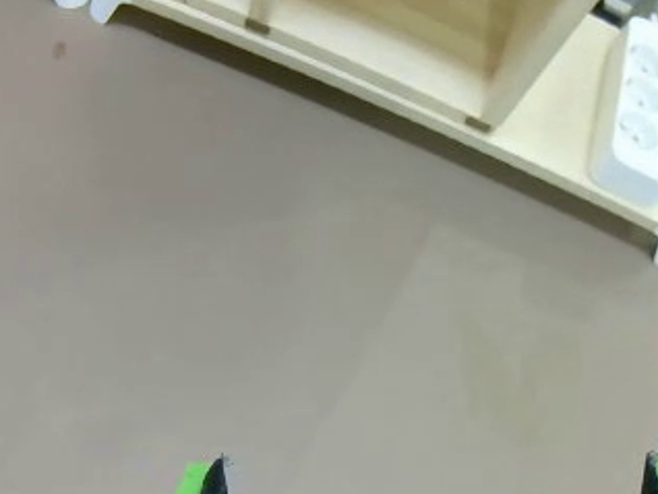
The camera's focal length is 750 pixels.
How far is pixel 599,94 from where the picture was taken? Report lengths in cm. Round it. Say it as you would aloud. sixty-three centimetres
Measure how far pixel 599,94 and pixel 412,60 are from each other. Report lengths in cm. Round it. Say it as you would aloud. eighteen centimetres
I'd like to know the distance between pixel 619,180 and pixel 108,164. Report lengths in cm. Round it. Say it as you would aloud. forty-one centimetres
how far away is pixel 412,60 from the camera in this shot
Report lengths in cm. Round it. Say it as you would aloud. fifty-eight centimetres
What's the depth of pixel 619,180 in this frame? Report lengths in cm. Round it. Say it as you would aloud. fifty-seven centimetres
